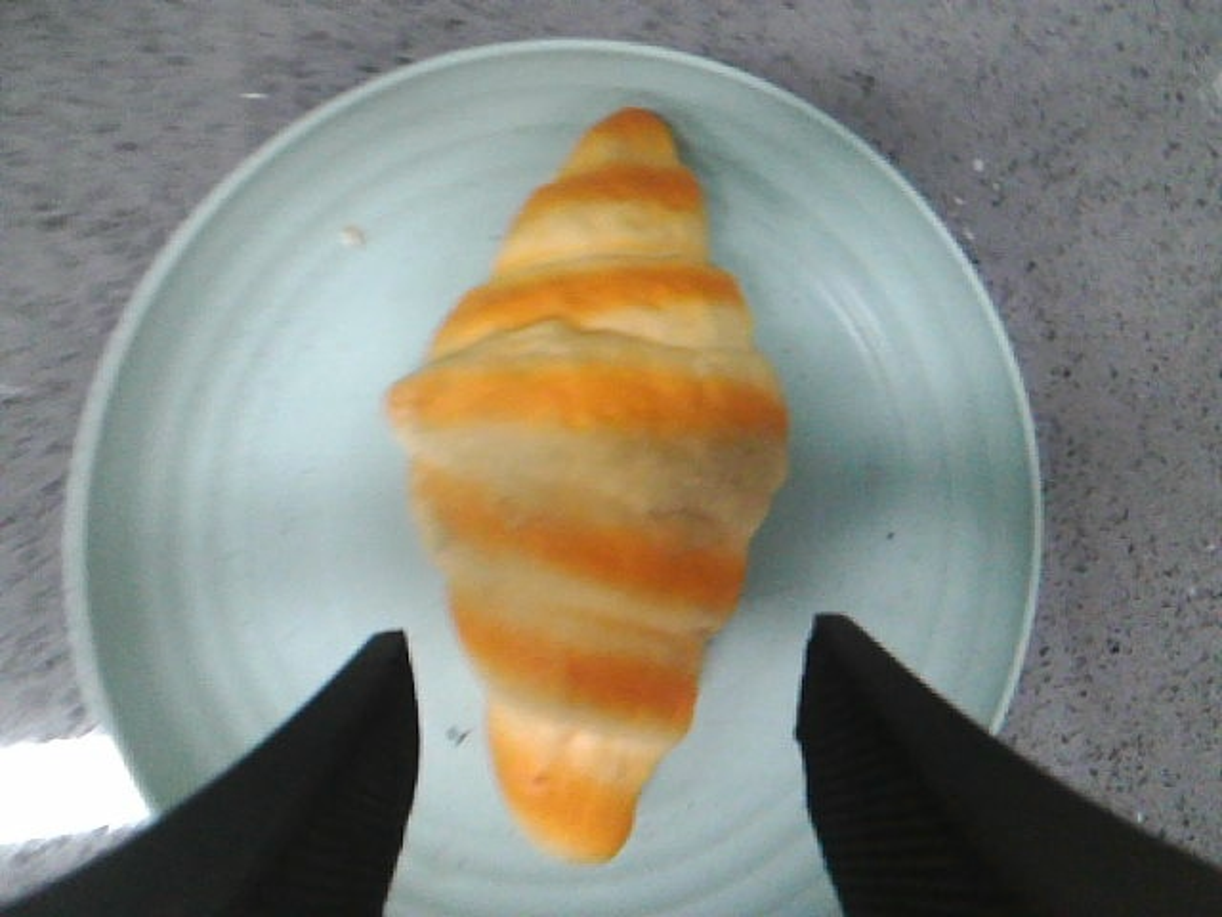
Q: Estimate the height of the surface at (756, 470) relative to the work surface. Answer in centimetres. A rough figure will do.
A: Approximately 4 cm
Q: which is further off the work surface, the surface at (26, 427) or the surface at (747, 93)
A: The surface at (747, 93)
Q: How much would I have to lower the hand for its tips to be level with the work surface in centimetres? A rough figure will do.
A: Approximately 11 cm
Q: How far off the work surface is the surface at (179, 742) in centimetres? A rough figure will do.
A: Approximately 2 cm
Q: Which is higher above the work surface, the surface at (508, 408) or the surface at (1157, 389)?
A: The surface at (508, 408)
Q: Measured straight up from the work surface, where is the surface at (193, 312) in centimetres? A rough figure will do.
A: Approximately 2 cm
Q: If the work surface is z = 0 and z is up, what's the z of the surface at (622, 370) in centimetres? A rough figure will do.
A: Approximately 5 cm
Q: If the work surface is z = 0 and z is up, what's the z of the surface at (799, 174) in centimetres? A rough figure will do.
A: Approximately 2 cm
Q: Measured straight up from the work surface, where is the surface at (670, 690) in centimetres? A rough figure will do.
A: Approximately 4 cm
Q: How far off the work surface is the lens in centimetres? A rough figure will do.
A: Approximately 22 cm
